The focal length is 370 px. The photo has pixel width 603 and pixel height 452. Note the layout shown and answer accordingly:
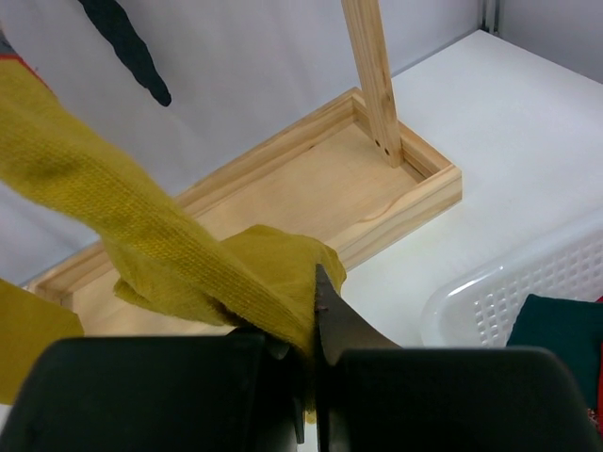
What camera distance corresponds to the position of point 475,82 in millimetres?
549

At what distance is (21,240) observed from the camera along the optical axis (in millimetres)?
601

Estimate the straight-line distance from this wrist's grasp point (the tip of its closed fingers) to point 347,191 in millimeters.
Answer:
359

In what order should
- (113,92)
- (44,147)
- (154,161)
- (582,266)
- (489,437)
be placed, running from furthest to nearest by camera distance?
1. (154,161)
2. (113,92)
3. (582,266)
4. (44,147)
5. (489,437)

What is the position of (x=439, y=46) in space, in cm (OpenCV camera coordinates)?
(23.6, -32.0, 64.8)

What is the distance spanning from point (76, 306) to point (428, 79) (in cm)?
64.5

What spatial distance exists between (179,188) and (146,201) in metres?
0.606

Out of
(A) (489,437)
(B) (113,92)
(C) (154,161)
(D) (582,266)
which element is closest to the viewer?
(A) (489,437)

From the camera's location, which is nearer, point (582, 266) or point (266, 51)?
point (582, 266)

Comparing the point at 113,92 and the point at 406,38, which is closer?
the point at 113,92

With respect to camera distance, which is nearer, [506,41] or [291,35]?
[291,35]

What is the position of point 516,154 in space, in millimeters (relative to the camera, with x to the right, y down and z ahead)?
(259, -88, 449)

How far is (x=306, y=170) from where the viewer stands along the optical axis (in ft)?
1.796

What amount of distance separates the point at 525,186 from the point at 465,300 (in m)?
0.221

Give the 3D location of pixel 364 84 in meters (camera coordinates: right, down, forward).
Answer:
(0.067, -0.166, 0.428)

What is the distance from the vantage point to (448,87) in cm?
56.4

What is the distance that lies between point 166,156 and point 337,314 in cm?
57.4

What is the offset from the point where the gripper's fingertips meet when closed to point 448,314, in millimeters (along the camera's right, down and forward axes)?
(104, 46, 122)

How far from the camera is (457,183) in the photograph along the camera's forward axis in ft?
1.350

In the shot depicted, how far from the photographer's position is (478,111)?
0.512 meters

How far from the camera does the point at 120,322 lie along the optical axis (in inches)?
19.49

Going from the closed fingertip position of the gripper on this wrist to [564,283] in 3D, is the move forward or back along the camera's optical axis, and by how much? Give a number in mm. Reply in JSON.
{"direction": "forward", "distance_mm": 143}

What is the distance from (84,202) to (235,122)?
22.26 inches

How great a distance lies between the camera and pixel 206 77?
0.541 meters

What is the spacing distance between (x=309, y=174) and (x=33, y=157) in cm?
48.0

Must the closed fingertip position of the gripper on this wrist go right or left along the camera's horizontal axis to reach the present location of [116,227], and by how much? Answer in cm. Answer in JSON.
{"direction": "left", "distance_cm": 4.0}

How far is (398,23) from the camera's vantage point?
0.599 meters
